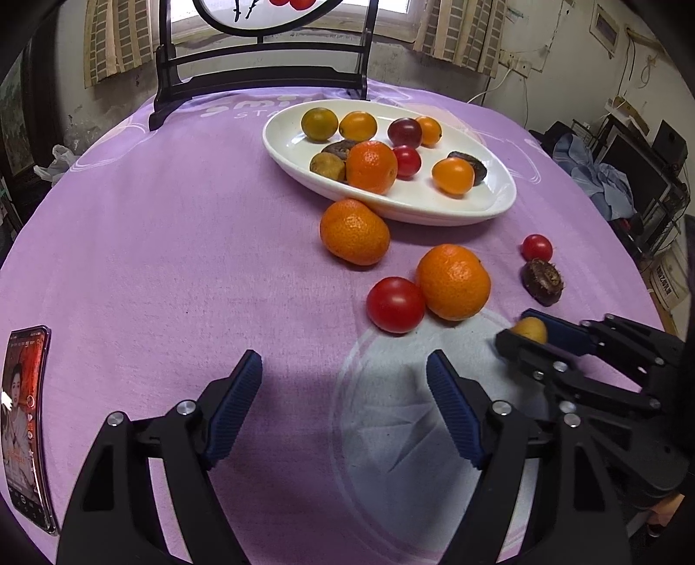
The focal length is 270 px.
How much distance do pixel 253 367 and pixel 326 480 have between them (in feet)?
0.202

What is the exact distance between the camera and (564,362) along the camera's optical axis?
0.095m

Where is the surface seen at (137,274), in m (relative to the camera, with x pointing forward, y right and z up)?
(0.142, -0.140, 0.008)

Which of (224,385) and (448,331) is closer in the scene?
(224,385)

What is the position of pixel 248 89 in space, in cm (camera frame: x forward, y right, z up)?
(35.9, -16.9, 35.0)

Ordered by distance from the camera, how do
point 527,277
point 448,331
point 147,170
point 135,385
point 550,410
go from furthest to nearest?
point 147,170
point 527,277
point 448,331
point 135,385
point 550,410

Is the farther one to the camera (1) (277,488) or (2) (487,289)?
(2) (487,289)

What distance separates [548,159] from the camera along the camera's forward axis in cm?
36.9

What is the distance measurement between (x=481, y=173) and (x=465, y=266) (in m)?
0.162

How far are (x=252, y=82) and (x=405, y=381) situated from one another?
471 mm

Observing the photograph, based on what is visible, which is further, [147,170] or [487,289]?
[147,170]

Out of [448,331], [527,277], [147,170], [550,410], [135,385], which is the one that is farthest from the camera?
[147,170]

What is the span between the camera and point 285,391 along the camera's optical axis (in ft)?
0.393

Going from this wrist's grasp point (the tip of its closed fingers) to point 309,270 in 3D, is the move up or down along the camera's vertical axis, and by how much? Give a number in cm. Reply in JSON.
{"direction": "up", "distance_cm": 4.4}

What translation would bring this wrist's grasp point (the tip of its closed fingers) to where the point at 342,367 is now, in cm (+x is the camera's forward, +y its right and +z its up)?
(0.0, -0.1, -0.6)

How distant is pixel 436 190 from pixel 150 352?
253 mm

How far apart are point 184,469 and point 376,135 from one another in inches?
13.09

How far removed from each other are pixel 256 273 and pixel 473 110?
581 millimetres

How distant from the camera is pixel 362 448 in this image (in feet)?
0.353

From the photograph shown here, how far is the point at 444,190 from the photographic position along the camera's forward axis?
0.226m

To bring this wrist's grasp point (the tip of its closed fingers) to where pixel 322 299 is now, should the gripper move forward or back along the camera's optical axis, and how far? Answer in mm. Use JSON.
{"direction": "forward", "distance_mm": 22}

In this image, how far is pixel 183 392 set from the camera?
10.9 centimetres

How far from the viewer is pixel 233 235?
0.561 feet

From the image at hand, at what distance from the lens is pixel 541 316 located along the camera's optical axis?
13.7cm

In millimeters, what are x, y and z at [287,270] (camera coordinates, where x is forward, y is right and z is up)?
(161, -34, 10)

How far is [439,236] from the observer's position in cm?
19.6

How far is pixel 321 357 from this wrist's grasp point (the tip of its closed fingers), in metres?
0.012
